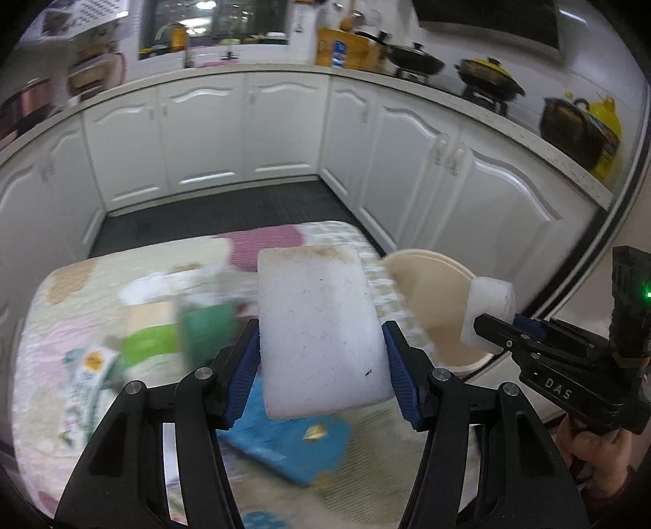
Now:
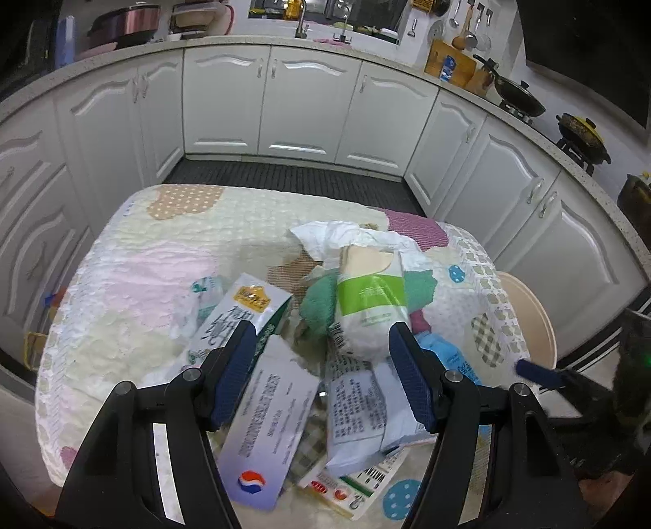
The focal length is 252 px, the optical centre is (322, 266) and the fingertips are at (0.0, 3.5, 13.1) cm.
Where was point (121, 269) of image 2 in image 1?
[38, 352]
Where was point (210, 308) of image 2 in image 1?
[76, 373]
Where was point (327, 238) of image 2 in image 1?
[143, 294]
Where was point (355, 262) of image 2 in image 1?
[134, 320]
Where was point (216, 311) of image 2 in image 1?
[76, 376]
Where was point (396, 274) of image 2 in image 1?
[164, 324]
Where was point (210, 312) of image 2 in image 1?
[76, 376]
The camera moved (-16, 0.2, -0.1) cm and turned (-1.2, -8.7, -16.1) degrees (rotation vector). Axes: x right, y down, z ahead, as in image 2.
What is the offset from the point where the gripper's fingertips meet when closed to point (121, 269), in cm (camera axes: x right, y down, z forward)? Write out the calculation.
Same point in image 1: (38, 352)
Lens distortion: too large to triangulate
Depth ≈ 21.7 cm
Right of the camera ≈ -22.9 cm
Down from the camera ≈ 0.3 cm
Offset = (right, down, depth) - fingertips = (-22.9, 0.3, 21.7) - (0.0, 3.5, 13.1) = (-22.9, -3.2, 8.6) cm
If I closed now, would that point be between the fingertips? no
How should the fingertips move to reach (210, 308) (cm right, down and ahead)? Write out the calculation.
Same point in image 1: (76, 373)
Lens distortion: too large to triangulate
Depth ≈ 18.5 cm
Right of the camera ≈ -9.0 cm
Down from the camera ≈ 3.4 cm
Offset = (right, down, depth) - fingertips = (-9.0, 3.4, 18.5) - (0.0, 3.5, 13.1) = (-9.0, -0.1, 5.4) cm
If I closed now, would that point be between the fingertips? no
